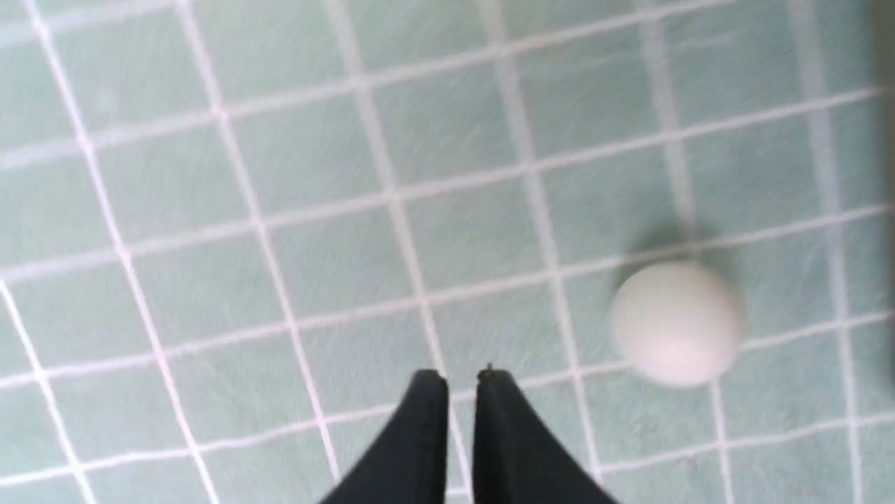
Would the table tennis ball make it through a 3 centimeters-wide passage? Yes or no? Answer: No.
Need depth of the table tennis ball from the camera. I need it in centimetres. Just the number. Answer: 21.9
